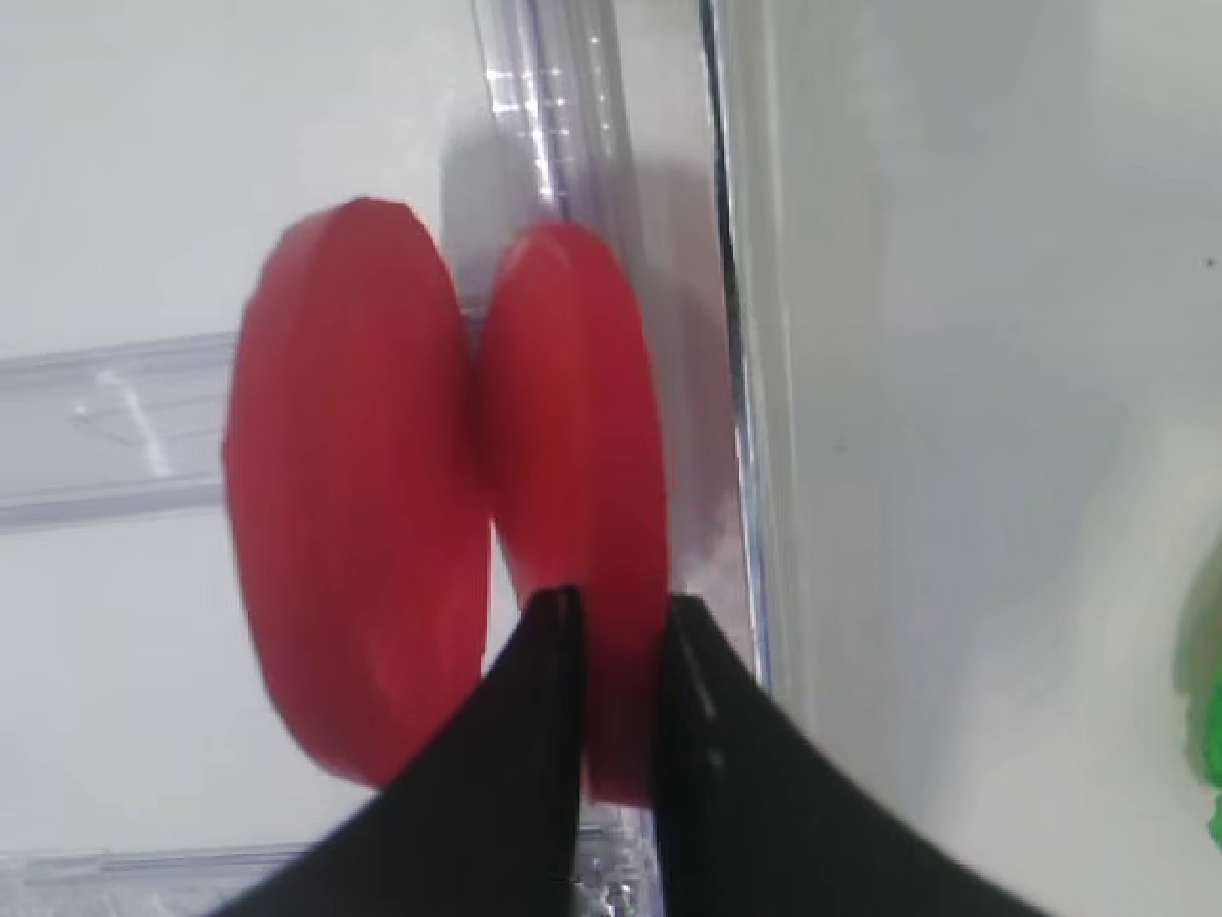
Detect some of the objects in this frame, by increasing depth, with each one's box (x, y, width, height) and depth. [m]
- red oval object: [223, 199, 266, 586], 0.109 m
- clear plastic container: [714, 0, 508, 917], 0.159 m
- clear plastic container: [0, 0, 760, 917], 0.162 m

